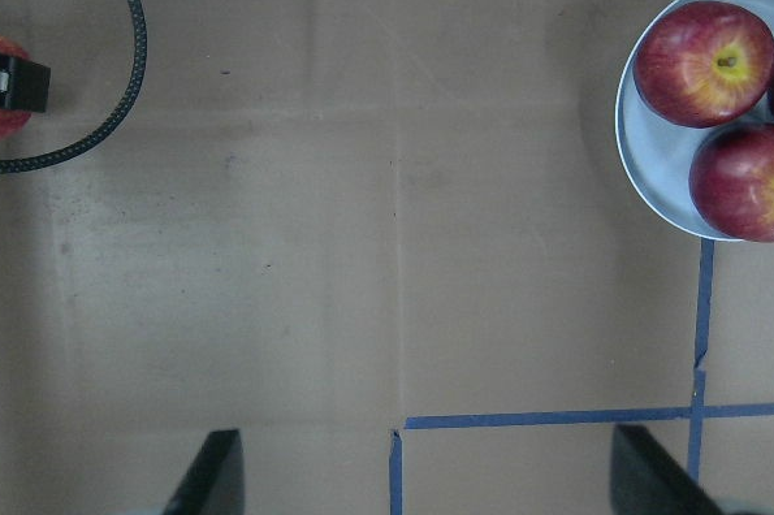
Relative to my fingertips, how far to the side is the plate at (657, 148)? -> Right: 7.4 inches
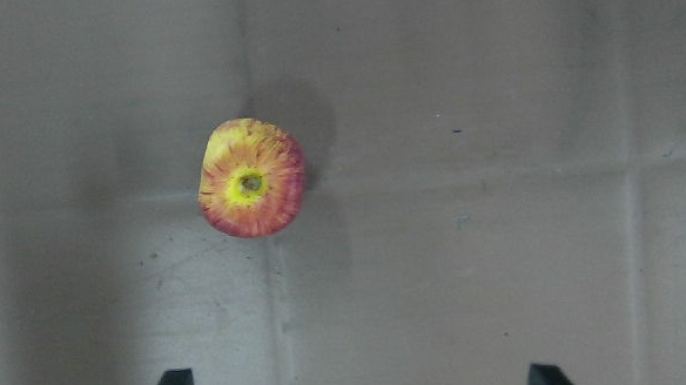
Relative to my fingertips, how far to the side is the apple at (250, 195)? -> Left: 2.0 inches
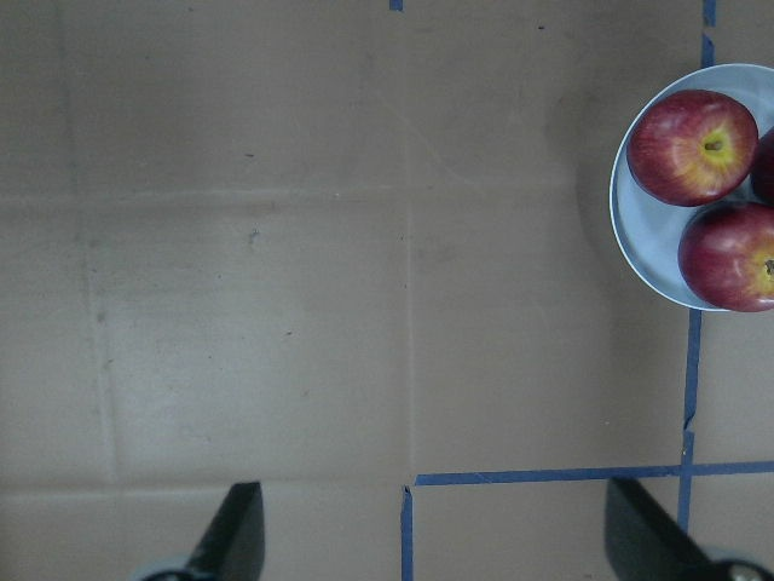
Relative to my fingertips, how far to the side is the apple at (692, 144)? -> Right: 7.3 inches
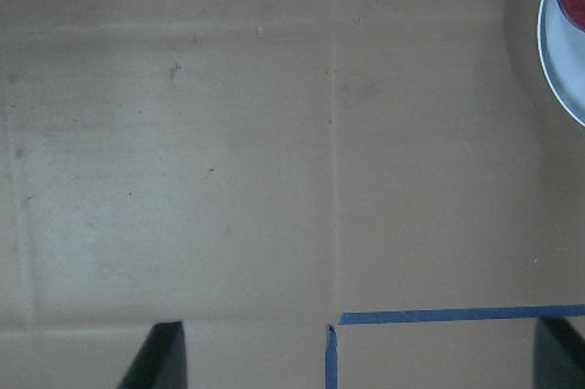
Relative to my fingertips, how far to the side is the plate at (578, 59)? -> Right: 7.5 inches
